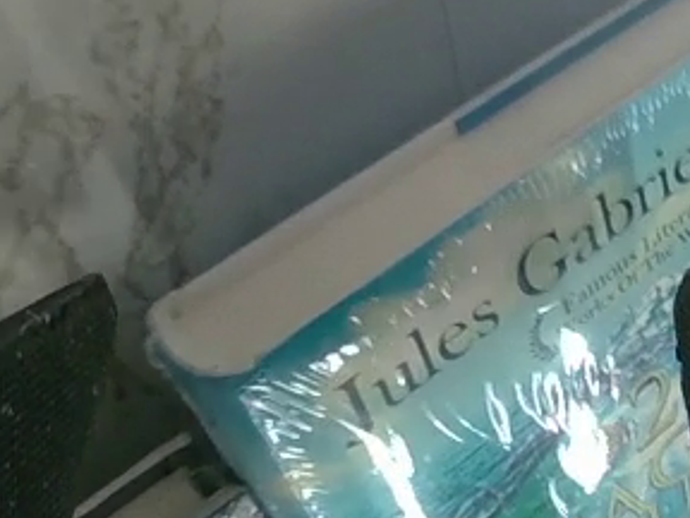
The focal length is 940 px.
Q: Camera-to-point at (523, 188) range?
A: Roughly 14.3 cm
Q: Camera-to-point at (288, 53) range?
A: Roughly 17.5 cm
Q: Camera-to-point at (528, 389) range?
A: Roughly 16.4 cm
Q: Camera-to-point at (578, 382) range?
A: Roughly 17.1 cm
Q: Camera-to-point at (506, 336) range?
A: Roughly 15.5 cm
